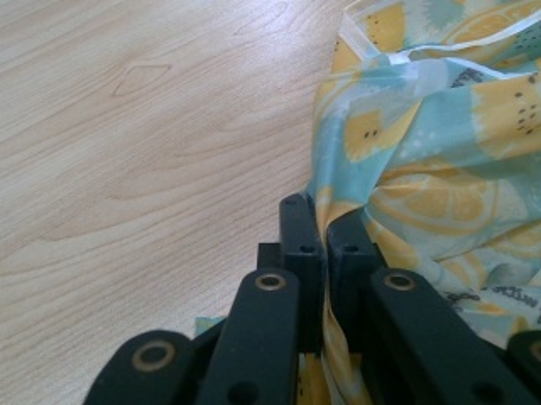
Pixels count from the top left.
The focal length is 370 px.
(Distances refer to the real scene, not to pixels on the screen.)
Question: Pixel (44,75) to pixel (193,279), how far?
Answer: 13.7 centimetres

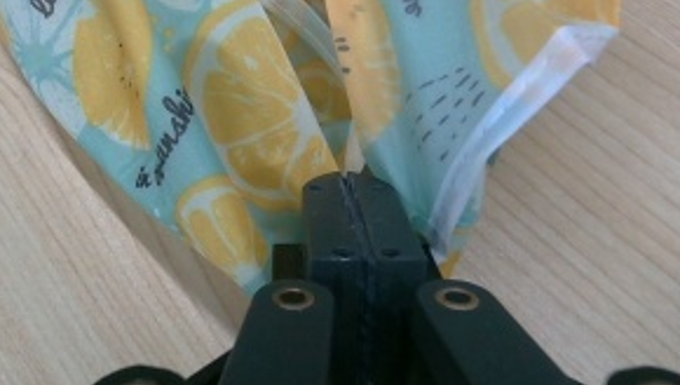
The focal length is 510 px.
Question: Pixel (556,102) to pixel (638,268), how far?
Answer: 4.8 centimetres

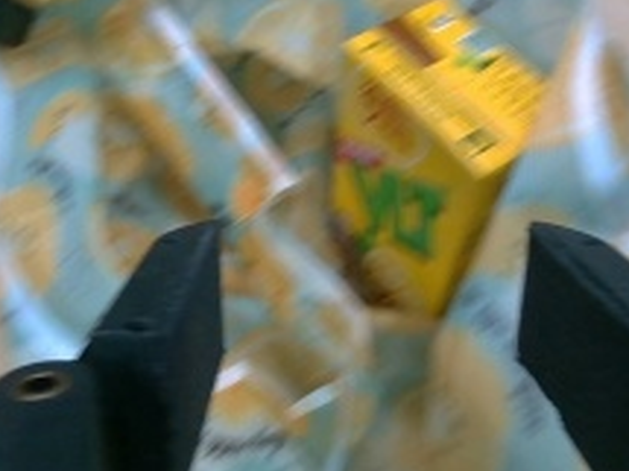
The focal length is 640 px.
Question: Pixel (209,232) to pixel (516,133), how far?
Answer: 10.2 centimetres

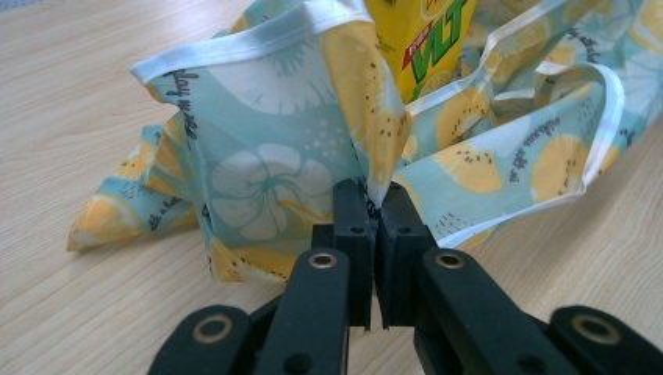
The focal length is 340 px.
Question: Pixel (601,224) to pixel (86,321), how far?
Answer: 27.7 centimetres

